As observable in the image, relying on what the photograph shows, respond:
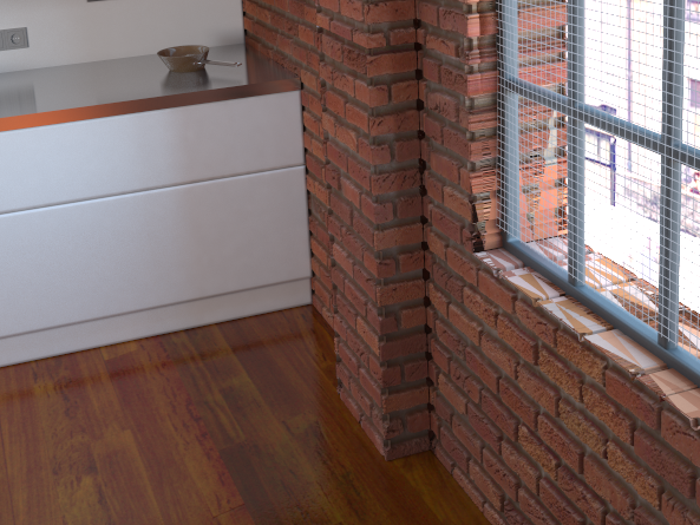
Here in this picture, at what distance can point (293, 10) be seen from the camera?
3.51 meters

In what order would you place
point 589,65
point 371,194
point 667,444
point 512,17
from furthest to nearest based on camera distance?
1. point 589,65
2. point 371,194
3. point 512,17
4. point 667,444

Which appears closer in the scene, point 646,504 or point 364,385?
point 646,504

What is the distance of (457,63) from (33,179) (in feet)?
5.27

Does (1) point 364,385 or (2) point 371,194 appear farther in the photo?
(1) point 364,385

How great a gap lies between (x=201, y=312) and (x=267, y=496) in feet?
3.38

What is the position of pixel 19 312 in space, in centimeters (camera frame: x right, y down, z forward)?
(-111, 16, 352)

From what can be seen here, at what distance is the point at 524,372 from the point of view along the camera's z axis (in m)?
2.42

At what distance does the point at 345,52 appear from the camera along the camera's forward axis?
2.72m

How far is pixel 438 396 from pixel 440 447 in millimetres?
150

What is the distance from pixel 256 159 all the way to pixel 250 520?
4.24 ft

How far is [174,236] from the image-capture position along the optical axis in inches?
143

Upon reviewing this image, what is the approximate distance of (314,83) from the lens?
344 cm

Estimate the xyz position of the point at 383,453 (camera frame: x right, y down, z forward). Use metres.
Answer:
(0.09, 0.52, 3.04)

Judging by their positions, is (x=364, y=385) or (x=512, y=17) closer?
(x=512, y=17)

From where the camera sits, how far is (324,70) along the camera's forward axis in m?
2.90

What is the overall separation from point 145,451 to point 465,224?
3.91ft

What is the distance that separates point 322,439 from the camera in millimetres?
3132

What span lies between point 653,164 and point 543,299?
4710 millimetres

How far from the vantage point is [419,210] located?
278cm

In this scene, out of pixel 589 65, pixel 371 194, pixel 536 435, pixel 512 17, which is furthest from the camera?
pixel 589 65

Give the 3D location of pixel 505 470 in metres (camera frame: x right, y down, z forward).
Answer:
(0.37, 0.48, 2.64)

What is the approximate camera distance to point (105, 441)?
3.16 meters
